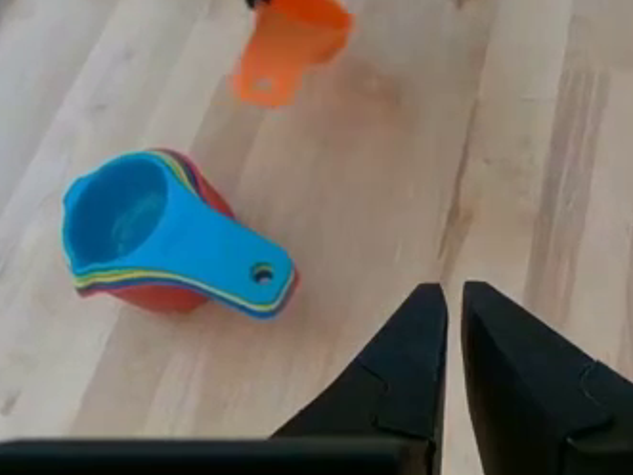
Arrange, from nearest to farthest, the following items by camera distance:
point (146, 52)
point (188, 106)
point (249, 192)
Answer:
point (249, 192)
point (188, 106)
point (146, 52)

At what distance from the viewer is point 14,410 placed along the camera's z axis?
0.392m

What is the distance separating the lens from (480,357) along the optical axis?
0.290ft

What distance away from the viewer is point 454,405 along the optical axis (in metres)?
0.285

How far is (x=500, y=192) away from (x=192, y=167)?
16.6 cm

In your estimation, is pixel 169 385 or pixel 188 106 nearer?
pixel 169 385

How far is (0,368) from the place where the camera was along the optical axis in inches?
16.18

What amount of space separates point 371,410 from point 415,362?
0.013 metres

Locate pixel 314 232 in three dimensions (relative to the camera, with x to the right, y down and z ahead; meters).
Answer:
(0.000, -0.003, 0.358)

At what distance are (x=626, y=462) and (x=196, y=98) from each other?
434 millimetres

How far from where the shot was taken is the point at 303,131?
0.396 metres

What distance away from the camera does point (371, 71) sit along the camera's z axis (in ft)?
1.295

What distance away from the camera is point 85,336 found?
39.5 cm

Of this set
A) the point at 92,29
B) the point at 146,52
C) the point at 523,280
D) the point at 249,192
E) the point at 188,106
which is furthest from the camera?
the point at 92,29

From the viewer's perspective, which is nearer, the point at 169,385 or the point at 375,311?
the point at 375,311

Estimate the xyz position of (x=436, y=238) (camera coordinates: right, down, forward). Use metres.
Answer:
(0.065, 0.000, 0.325)

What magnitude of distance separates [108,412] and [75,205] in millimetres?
115

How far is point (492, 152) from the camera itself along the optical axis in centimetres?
33.3

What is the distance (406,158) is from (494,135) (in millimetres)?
52

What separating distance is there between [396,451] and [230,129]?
398 mm

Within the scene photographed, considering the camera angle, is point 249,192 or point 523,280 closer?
point 523,280

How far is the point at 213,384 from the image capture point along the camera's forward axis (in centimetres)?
34.3

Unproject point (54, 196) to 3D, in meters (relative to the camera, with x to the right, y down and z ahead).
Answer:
(-0.182, -0.030, 0.462)
